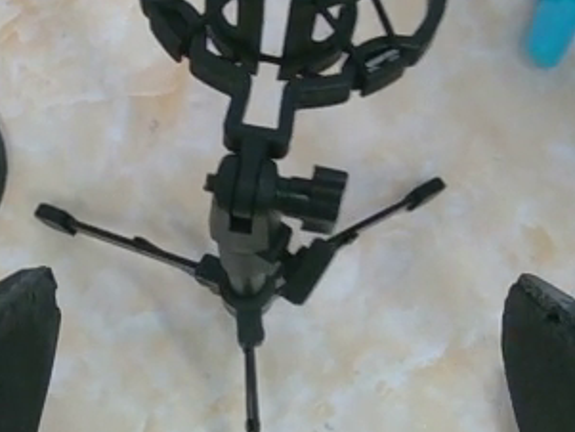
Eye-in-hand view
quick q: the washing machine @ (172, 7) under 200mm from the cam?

This image doesn't seem to have a washing machine in it.

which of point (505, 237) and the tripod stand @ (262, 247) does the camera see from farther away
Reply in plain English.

Out of point (505, 237) and the tripod stand @ (262, 247), the one further from the camera is point (505, 237).

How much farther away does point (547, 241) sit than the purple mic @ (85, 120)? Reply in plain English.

I can't spot any purple mic.

